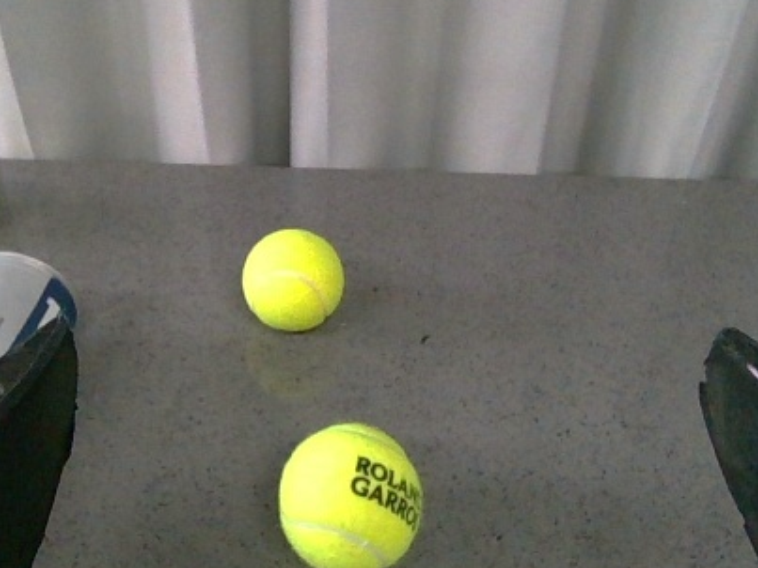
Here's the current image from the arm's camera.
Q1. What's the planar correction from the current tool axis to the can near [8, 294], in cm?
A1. left: 18.1 centimetres, down: 19.6 centimetres

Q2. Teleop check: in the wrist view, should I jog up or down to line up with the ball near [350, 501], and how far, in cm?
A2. down: 22.4 centimetres

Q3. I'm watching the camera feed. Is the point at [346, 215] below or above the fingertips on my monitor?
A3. above

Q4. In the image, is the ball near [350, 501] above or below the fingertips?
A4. below

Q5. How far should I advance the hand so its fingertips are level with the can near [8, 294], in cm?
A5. 25.2 centimetres

